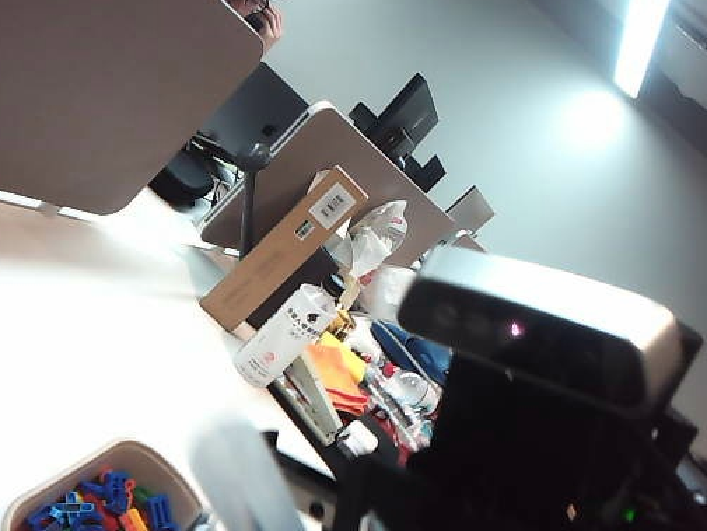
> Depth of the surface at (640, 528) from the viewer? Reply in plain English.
I'd estimate 0.9ft.
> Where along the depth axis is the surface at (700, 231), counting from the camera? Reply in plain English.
13.0ft from the camera.
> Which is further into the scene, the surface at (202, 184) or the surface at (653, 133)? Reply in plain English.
Looks like the surface at (653, 133).
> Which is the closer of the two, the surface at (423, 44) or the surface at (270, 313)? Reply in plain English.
The surface at (270, 313) is closer to the camera.
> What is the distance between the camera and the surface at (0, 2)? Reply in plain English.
It's roughly 1.8ft from the lens.
